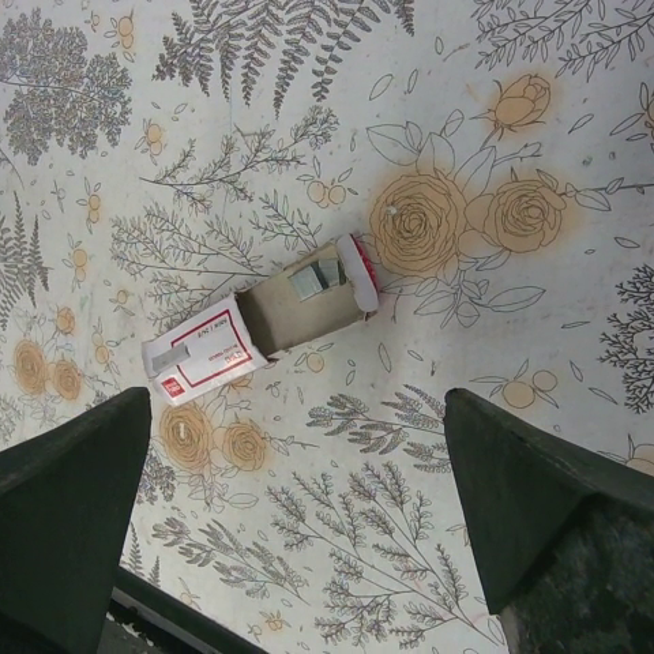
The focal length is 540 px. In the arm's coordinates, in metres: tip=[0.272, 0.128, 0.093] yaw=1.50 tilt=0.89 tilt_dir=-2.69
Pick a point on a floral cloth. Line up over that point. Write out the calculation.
Floral cloth: at (522, 156)
Where the gripper would land: (410, 353)
Offset right in the image ≈ 0.041 m
Offset up in the image ≈ 0.076 m
Image right, in the arm's axes = (cos(yaw), sin(yaw)) = (cos(1.50), sin(1.50)) = (0.071, 0.997)
Image up, in the arm's axes = (-sin(yaw), cos(yaw)) = (-0.997, 0.071)
Move = offset right × image right + offset up × image up = 0.041 × (0.071, 0.997) + 0.076 × (-0.997, 0.071) = (-0.073, 0.046) m
Goal = tip + move = (0.272, 0.128) + (-0.073, 0.046) = (0.199, 0.174) m
Length of the move = √((-0.073)² + 0.046²) = 0.086 m
Lined up already (within 0.02 m)? 0.086 ≥ 0.02, so no
